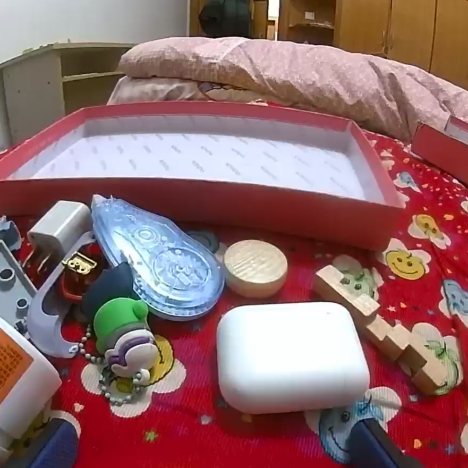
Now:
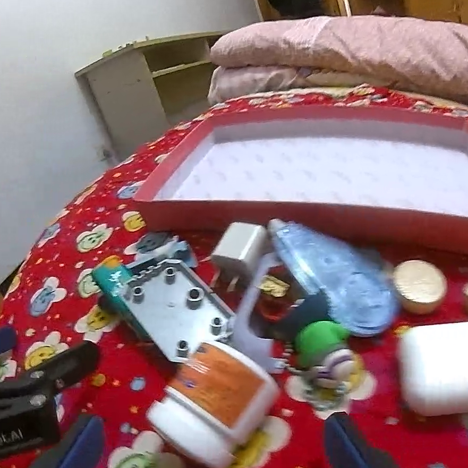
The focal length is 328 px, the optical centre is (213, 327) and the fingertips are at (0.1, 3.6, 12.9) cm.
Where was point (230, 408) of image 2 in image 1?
out of view
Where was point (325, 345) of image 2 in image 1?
[120, 325]
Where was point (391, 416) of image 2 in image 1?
[205, 414]
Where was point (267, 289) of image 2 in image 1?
[73, 266]
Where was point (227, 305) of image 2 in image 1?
[34, 284]
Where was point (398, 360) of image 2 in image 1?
[216, 347]
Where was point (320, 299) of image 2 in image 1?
[122, 274]
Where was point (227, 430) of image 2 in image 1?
out of view
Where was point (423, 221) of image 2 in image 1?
[270, 198]
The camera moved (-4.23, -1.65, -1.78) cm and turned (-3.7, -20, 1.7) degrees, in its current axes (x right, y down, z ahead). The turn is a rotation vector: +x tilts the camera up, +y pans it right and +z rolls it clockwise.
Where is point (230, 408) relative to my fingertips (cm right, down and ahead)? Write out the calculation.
In image 1: out of view, so can't triangulate
Depth by eye ≈ 12.1 cm
Right of the camera = (x - centre x) * depth / focal length = (230 - 213) * 12.1 / 328 = 0.6 cm
Down from the camera = (y - centre y) * depth / focal length = (408 - 327) * 12.1 / 328 = 3.0 cm
From the fingertips = (right, down, depth) - fingertips = (0.6, 3.0, 12.1) - (0.1, 3.6, 12.9) = (0.5, -0.6, -0.8) cm
Between the fingers? yes
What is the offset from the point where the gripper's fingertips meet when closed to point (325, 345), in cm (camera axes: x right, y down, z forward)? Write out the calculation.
In image 1: (120, 325)
Lens distortion: too large to triangulate
Depth by eye ≈ 13.9 cm
Right of the camera ≈ 4.9 cm
Down from the camera ≈ 0.8 cm
From the fingertips = (right, down, depth) - fingertips = (4.9, 0.8, 13.9) - (0.1, 3.6, 12.9) = (4.8, -2.8, 1.0) cm
Between the fingers? no
